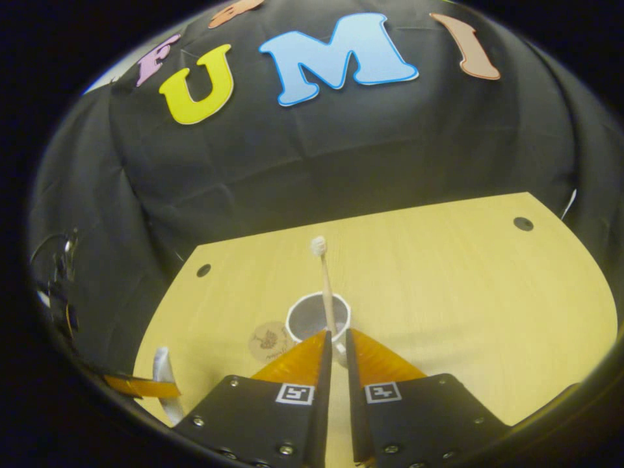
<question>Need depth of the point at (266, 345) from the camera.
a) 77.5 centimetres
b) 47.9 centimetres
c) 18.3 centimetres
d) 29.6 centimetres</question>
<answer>d) 29.6 centimetres</answer>
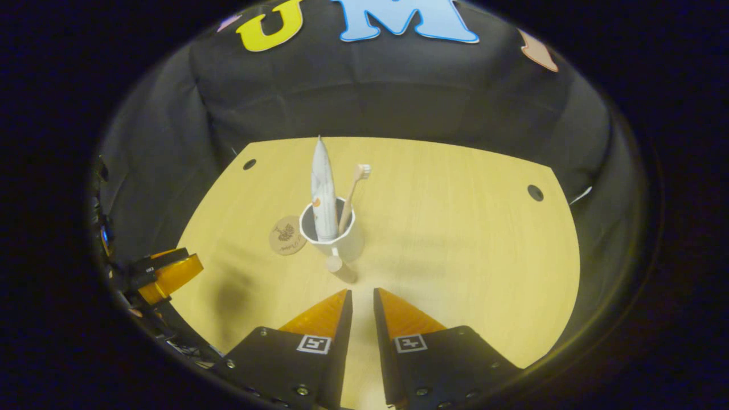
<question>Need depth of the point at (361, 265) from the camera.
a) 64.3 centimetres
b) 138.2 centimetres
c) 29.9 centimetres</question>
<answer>c) 29.9 centimetres</answer>
